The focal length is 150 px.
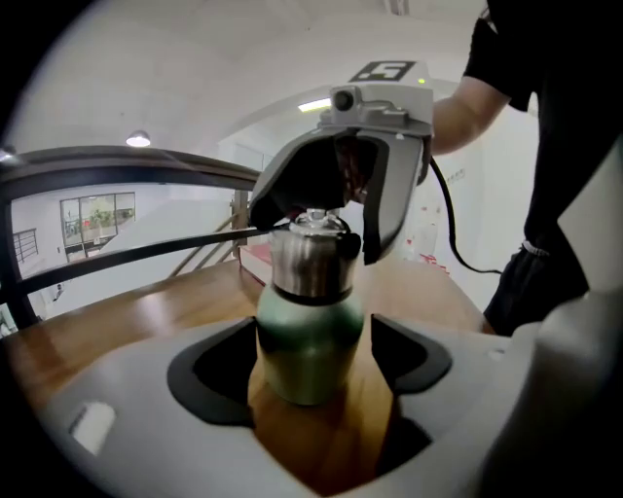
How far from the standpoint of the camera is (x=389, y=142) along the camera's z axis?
0.330 feet

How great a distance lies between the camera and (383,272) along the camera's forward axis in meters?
0.357

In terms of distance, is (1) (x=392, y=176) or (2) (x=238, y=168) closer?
(1) (x=392, y=176)

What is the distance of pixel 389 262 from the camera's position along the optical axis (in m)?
0.440

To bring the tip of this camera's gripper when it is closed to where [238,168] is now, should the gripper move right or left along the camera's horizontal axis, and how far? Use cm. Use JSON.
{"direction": "left", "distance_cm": 24.7}

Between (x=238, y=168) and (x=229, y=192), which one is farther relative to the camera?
(x=229, y=192)

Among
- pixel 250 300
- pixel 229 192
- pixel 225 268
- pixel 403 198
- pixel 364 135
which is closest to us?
pixel 403 198

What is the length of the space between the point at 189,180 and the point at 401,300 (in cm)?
55.6

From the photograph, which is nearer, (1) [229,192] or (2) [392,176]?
(2) [392,176]

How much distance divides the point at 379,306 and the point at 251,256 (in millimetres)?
255

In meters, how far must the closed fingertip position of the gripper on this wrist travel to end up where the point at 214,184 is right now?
0.460

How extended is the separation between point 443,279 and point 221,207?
2.352 meters

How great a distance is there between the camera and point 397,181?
0.087m

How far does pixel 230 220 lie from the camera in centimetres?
187.6

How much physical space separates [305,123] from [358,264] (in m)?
3.654

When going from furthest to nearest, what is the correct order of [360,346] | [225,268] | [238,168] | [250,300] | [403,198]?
[238,168] → [225,268] → [250,300] → [360,346] → [403,198]

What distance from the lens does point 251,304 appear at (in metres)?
0.202

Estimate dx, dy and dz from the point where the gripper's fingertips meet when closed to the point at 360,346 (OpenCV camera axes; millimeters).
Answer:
(45, 59, 33)

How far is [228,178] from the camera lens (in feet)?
1.261

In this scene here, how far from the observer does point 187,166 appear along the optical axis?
268 millimetres

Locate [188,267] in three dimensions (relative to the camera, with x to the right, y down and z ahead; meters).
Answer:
(-1.573, 0.248, 1.492)

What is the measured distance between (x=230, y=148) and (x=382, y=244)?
3.576 meters

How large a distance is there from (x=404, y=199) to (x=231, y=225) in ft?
7.318

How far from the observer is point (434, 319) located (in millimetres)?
174

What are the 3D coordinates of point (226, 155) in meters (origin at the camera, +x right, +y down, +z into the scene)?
(-1.776, -1.894, 2.405)

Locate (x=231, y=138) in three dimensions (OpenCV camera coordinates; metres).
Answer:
(-1.682, -2.236, 2.320)

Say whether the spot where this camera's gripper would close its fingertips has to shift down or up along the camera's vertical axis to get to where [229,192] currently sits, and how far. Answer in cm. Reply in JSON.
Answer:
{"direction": "up", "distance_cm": 105.2}
